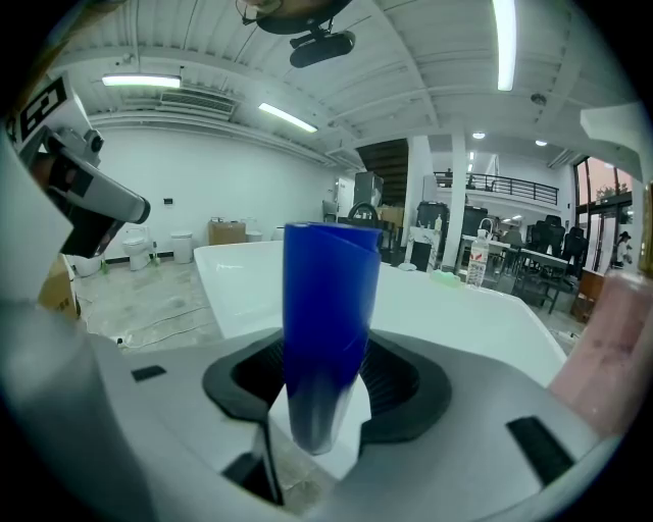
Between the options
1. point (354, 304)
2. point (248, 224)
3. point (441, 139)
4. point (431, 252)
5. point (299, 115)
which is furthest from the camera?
point (441, 139)

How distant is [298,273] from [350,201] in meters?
6.064

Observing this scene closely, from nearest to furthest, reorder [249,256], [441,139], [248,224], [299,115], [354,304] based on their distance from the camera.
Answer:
[354,304] < [249,256] < [299,115] < [248,224] < [441,139]

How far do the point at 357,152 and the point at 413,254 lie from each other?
310.3cm

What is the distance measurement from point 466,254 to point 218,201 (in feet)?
16.006

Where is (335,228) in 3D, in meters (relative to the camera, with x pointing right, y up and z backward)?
(0.004, 0.012, -0.066)

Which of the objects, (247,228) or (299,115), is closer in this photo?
(299,115)

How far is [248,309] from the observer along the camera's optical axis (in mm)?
936

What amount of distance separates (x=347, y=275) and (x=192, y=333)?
1311 millimetres

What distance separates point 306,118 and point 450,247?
11.711 feet

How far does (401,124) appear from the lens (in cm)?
228.8

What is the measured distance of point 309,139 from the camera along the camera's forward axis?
3.342 meters

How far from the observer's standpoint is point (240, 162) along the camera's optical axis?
9.395ft

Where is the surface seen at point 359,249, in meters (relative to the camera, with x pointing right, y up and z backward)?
(0.016, 0.003, -0.073)

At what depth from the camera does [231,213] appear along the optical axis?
9.901ft

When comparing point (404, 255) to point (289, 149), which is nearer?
point (404, 255)

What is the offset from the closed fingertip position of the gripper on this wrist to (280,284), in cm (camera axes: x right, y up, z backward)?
(-35.1, -17.1, -102.6)

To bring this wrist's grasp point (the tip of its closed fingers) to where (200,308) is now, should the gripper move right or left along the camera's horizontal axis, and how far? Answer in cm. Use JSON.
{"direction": "left", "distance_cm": 111.5}

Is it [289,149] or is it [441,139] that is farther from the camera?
[441,139]

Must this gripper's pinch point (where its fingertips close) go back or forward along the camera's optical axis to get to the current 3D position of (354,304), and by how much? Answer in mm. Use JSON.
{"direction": "back", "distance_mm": 35}

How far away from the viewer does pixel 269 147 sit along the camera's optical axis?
10.518 feet

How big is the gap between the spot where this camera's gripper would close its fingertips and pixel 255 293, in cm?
104.1

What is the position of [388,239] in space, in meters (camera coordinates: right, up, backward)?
(1.184, 0.321, -2.857)

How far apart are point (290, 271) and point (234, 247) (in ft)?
3.516

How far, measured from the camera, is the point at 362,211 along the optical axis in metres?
3.163

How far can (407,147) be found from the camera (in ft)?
9.224

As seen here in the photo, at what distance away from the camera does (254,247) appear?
3.450ft
